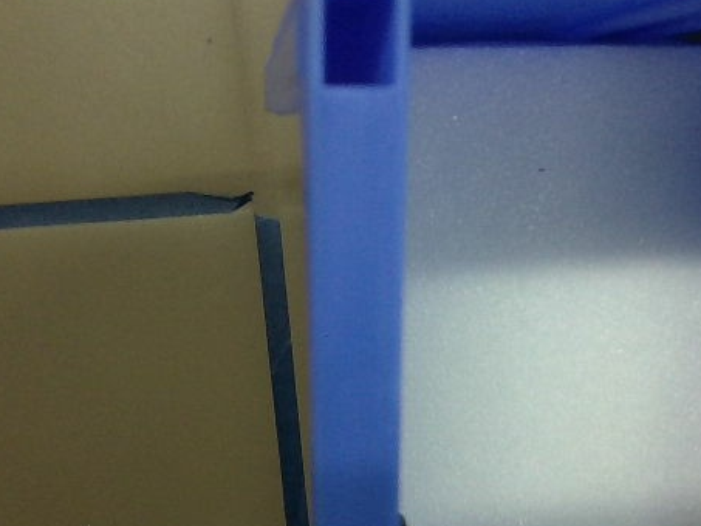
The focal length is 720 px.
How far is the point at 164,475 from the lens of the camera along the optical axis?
1.006 feet

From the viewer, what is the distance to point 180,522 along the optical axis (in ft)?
1.017

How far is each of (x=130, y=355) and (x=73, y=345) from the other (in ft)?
0.081

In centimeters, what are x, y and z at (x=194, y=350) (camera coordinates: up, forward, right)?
(-3.7, 29.7, -6.6)

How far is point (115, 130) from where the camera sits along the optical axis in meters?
0.283

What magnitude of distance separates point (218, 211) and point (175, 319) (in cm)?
4.9

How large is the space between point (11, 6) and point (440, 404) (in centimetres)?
22.2

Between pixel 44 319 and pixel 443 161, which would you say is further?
pixel 44 319

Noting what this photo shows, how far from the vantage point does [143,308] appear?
29.4cm

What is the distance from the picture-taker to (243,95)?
11.07 inches

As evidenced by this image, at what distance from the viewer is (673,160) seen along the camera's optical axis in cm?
22.0

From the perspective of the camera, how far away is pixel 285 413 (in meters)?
0.302

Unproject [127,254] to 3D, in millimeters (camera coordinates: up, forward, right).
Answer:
(4, 291, -92)

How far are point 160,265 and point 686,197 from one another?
0.634 ft

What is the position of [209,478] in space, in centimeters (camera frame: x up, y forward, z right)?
(-9.5, 30.7, -6.2)

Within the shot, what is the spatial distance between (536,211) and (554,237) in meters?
0.010

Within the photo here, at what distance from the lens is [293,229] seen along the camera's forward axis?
0.290 meters

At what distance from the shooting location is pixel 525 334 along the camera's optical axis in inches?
8.88

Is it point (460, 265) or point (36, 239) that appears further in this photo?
point (36, 239)

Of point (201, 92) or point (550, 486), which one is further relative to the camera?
point (201, 92)

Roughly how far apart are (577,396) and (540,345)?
2.1cm
